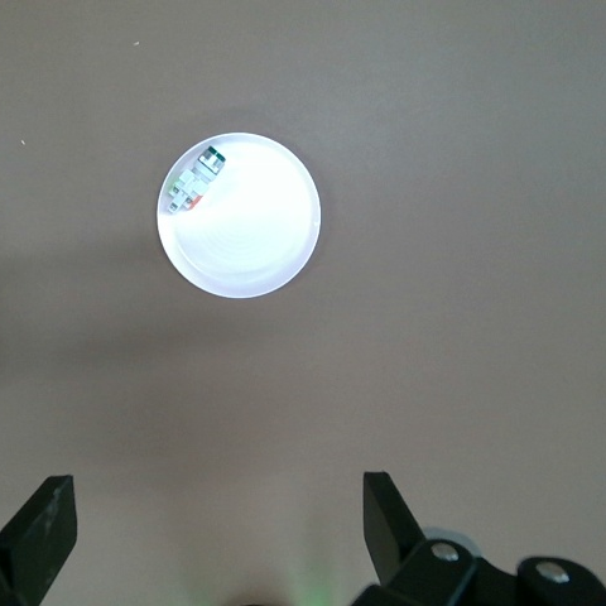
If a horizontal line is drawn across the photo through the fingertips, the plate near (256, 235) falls above it.
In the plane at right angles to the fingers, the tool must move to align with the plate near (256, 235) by 21 mm right and 93 mm up.
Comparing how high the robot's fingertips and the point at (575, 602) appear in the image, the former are higher.
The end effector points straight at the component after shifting 44 mm left and 155 mm up.
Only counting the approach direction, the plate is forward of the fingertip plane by 418 mm.
